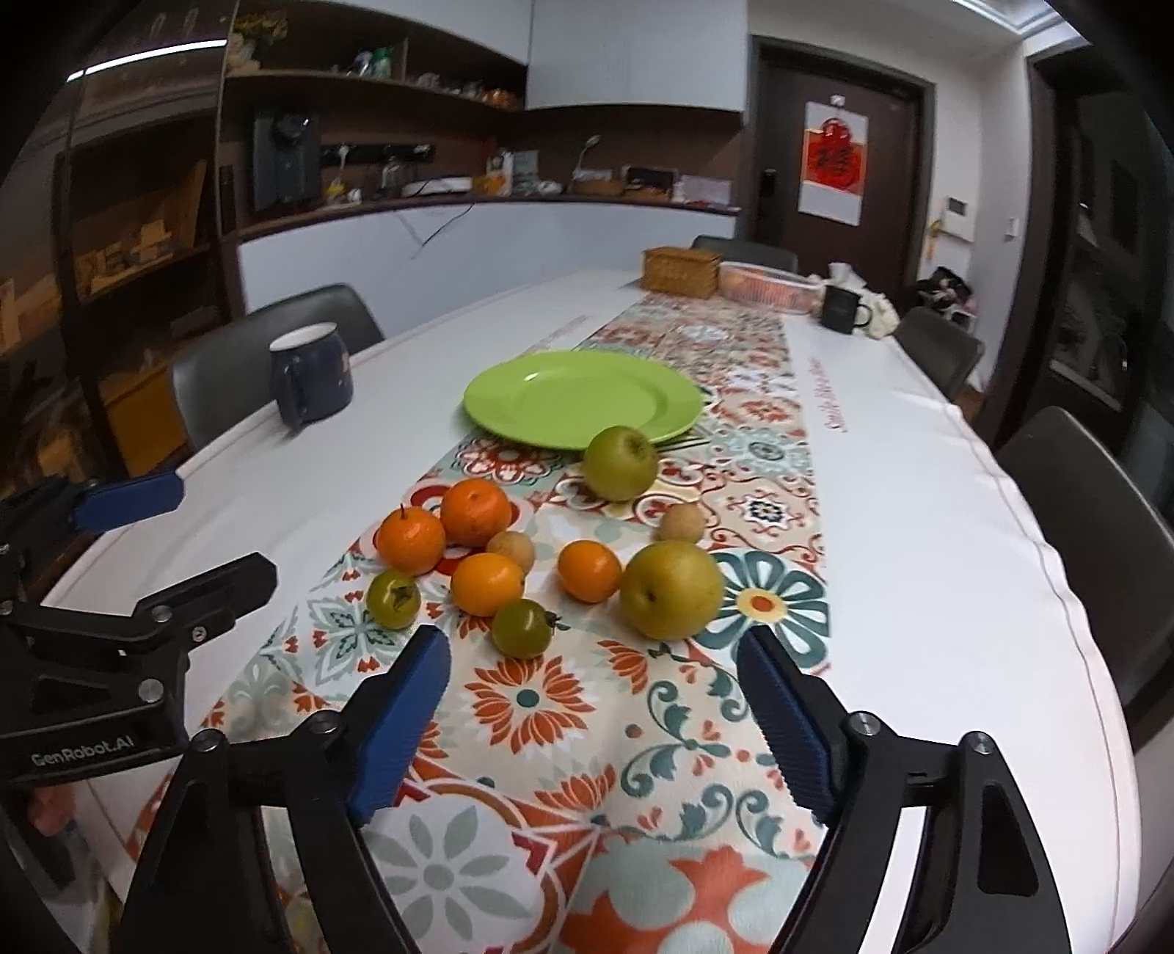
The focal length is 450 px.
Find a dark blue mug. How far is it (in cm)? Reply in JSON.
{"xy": [312, 385], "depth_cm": 37.1}
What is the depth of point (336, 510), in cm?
28.7
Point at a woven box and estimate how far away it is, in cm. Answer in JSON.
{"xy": [670, 269], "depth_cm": 89.1}
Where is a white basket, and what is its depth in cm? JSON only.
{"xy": [789, 293], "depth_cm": 87.3}
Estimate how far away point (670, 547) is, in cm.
20.6
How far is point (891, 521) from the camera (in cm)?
30.2
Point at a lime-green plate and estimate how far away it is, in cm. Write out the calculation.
Pixel: (548, 398)
Opposite edges: (464, 403), (700, 396)
Apparent span = √((700 - 464)² + (403 - 396)²) = 236 px
Actual span ≈ 21.6 cm
Depth = focal length · actual span / apparent span = 450 · 21.6 / 236 = 41.2 cm
